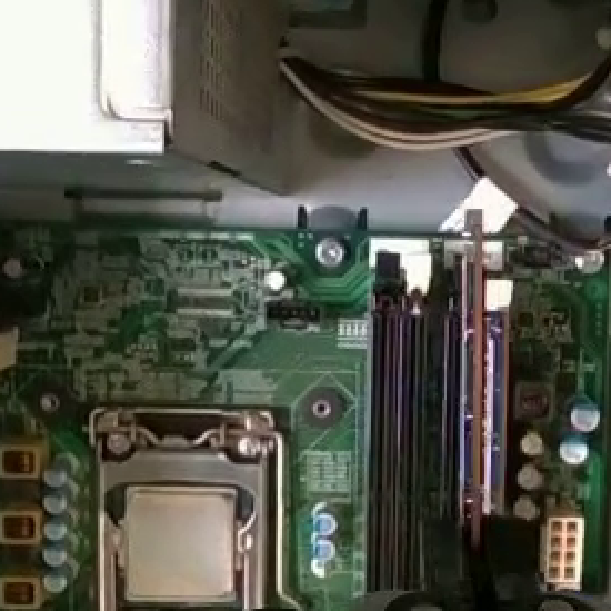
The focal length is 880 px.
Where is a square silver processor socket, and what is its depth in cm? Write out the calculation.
Pixel: (176, 527)
Opposite edges: (179, 487), (179, 603)
Size in pixels = 603 - 487 = 116 px
Physical size ≈ 3.3 cm
Depth = focal length * physical size / size in pixels = 880 * 3.3 / 116 = 25.0 cm
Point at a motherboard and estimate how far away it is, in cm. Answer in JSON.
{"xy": [14, 458], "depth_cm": 23.6}
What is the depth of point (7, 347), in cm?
23.8
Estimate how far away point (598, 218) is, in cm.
25.5
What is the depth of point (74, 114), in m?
0.098
